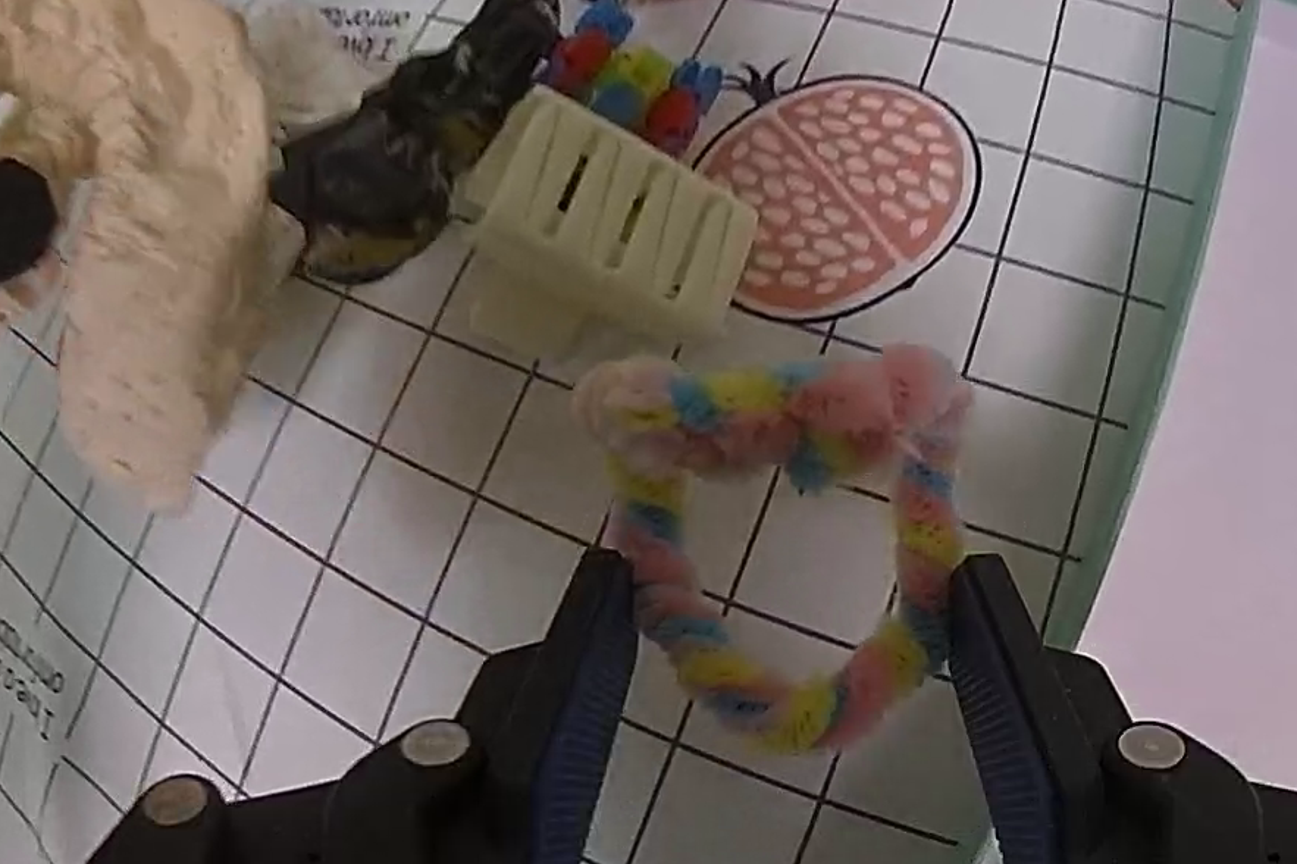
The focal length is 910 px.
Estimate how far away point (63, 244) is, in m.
0.102
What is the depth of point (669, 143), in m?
0.198
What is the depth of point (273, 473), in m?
0.191
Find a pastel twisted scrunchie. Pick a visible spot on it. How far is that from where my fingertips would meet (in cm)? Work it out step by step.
Where the fingertips would meet: at (790, 583), depth ≈ 12.9 cm
Pastel twisted scrunchie: at (818, 425), depth ≈ 12.4 cm
Forward = object depth − fingertip depth = 12.4 − 12.9 = -0.5 cm
Right of the fingertips ≈ 0.4 cm
Down from the fingertips ≈ -2.4 cm
Distance = √(forward² + right² + down²) = √((-0.5)² + 0.4² + (-2.4)²) = 2.5 cm
